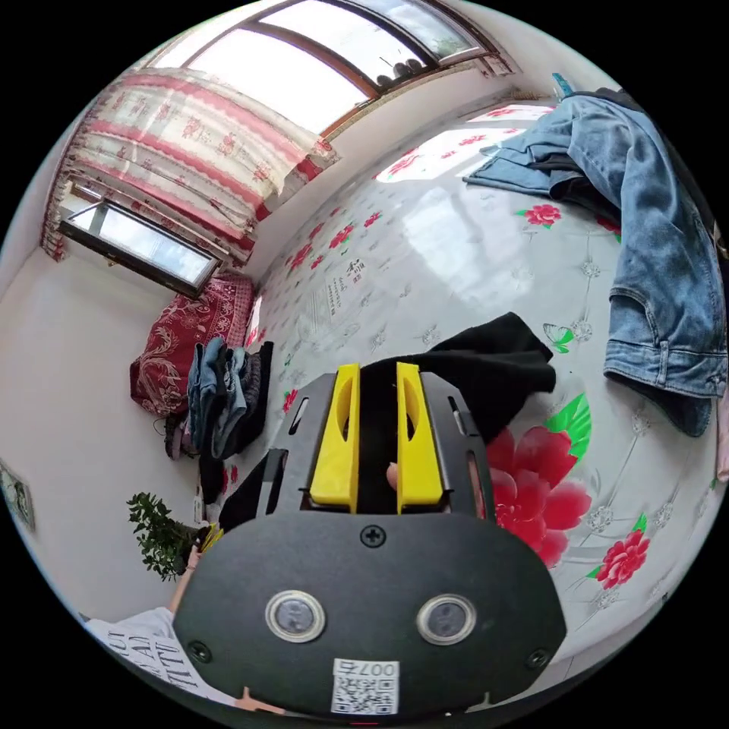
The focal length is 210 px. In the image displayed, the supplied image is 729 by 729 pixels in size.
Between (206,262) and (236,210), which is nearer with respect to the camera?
(236,210)

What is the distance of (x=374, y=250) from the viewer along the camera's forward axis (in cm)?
59.4

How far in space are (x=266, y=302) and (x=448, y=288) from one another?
1.167 m

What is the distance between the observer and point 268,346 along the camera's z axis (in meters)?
0.835

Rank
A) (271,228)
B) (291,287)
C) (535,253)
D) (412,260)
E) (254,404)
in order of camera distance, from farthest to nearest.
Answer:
(271,228) → (291,287) → (254,404) → (412,260) → (535,253)

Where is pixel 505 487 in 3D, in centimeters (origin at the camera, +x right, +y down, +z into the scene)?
(17.2, 13.9, 20.0)

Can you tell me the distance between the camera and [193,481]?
0.981m

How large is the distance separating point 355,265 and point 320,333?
252 mm

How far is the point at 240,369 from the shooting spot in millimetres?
631

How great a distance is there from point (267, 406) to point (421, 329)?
22.59 inches

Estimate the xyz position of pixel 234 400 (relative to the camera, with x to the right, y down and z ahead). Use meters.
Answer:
(-0.369, 0.083, 0.542)

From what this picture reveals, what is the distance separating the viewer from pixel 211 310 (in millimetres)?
1174

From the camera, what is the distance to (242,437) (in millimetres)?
647

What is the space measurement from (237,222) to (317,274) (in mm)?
945

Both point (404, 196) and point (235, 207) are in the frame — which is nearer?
point (404, 196)

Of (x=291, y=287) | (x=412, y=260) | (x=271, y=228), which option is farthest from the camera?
(x=271, y=228)

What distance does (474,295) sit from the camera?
0.322 metres

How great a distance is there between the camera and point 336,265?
73.3 centimetres

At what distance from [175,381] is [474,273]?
4.239 ft

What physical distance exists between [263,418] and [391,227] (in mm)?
757

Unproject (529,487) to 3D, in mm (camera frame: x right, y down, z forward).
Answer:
(195, 135, 181)

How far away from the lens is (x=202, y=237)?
105.5cm

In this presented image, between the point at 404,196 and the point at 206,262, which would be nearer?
the point at 404,196
